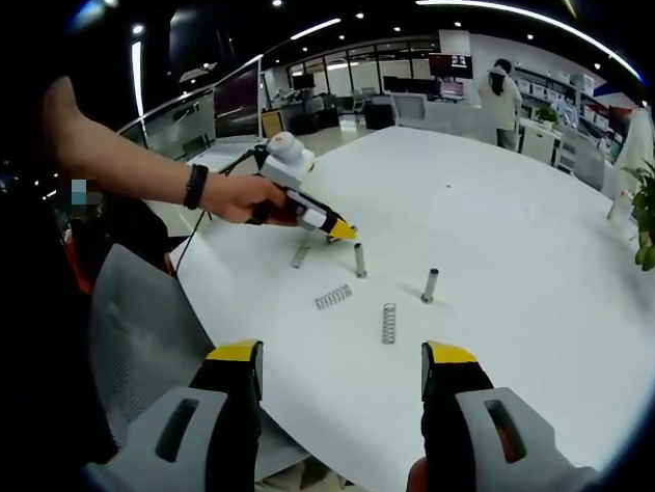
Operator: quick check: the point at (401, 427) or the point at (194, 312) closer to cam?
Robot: The point at (401, 427).
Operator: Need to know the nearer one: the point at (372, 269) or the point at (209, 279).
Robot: The point at (372, 269).
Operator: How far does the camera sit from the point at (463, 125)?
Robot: 96 cm.
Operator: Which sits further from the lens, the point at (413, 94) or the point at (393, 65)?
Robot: The point at (393, 65).
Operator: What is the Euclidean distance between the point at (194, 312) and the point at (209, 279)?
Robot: 8 cm.
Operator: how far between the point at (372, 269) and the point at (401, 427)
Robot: 23 cm.
